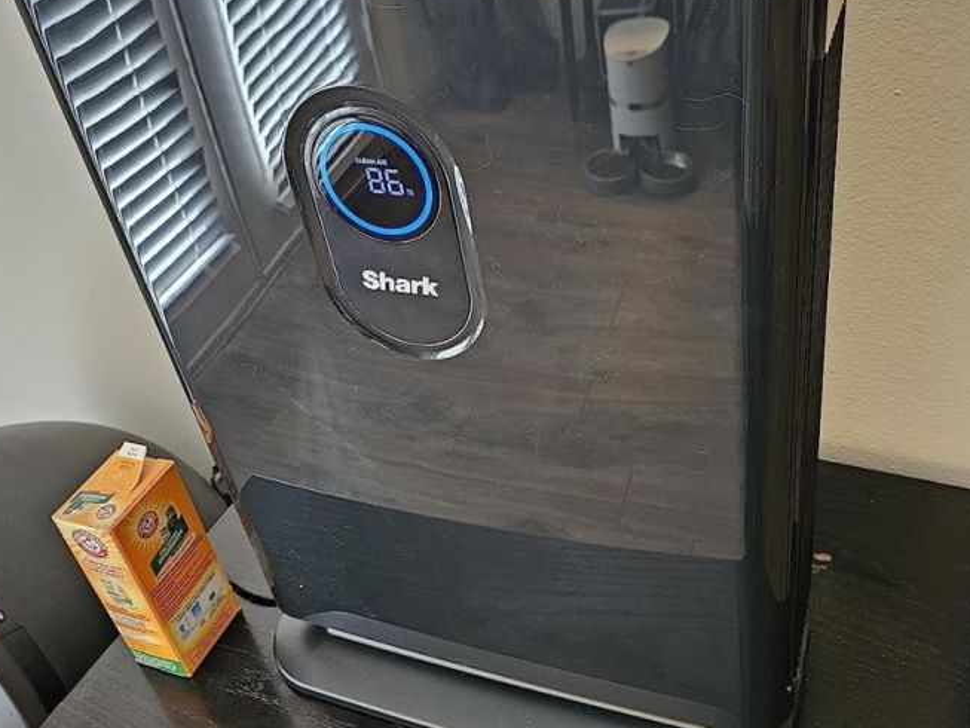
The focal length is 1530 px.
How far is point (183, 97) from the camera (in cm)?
96.0
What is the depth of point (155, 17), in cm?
93.1
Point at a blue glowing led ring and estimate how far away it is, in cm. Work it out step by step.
Pixel: (340, 202)
Edges: (329, 134), (424, 225)
Size in pixels = sqrt((424 - 329)^2 + (225 - 134)^2) = 132 px
Actual size: about 8.0 cm
Distance from the camera = focal length * actual size / size in pixels = 1530 * 8.0 / 132 = 92.7 cm
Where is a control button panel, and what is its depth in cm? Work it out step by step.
Pixel: (386, 220)
Edges: (327, 89), (446, 354)
Size in pixels = sqrt((446 - 327)^2 + (354 - 89)^2) = 290 px
Actual size: about 17.8 cm
Distance from the camera = focal length * actual size / size in pixels = 1530 * 17.8 / 290 = 93.9 cm
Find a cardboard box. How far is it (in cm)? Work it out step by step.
Pixel: (150, 559)
Edges: (106, 461), (198, 663)
Size in pixels = sqrt((198 - 106)^2 + (663 - 461)^2) = 222 px
Actual size: about 17.6 cm
Distance from the camera = focal length * actual size / size in pixels = 1530 * 17.6 / 222 = 121.3 cm
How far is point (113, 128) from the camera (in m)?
0.990
